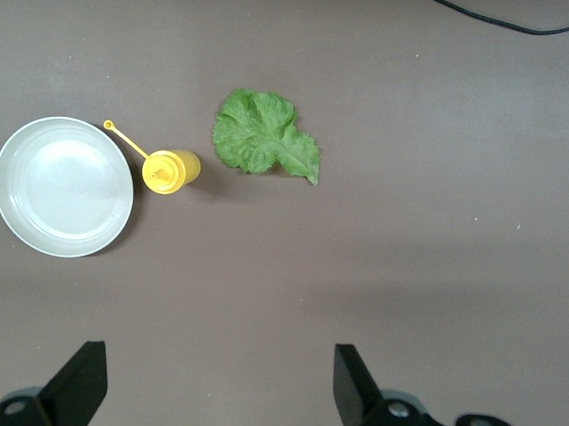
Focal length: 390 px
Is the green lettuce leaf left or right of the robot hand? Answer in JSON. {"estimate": "right"}
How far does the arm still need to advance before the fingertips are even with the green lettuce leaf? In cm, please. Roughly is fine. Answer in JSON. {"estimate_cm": 40}
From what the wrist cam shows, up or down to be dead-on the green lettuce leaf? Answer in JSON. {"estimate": "up"}
